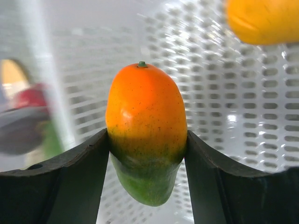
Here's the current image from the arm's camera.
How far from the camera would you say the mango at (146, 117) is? 4.2 in.
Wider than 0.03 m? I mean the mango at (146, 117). Yes.
